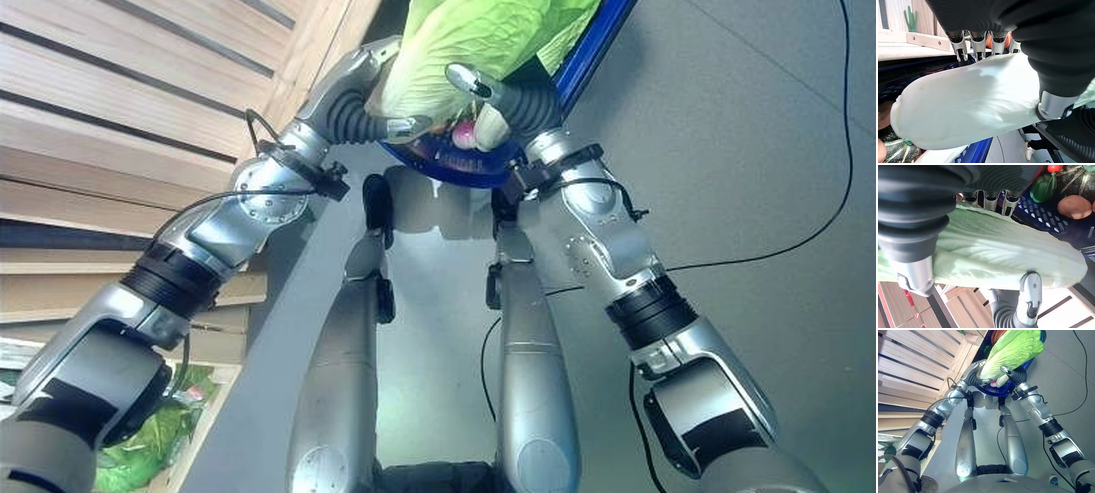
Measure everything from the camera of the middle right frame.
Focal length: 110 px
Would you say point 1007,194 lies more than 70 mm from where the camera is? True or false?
true
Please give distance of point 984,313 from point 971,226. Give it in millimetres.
499 mm
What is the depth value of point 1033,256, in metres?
0.113 m
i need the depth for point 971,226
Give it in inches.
3.9 in
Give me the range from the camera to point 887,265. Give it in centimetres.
8.3 cm
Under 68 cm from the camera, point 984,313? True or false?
true
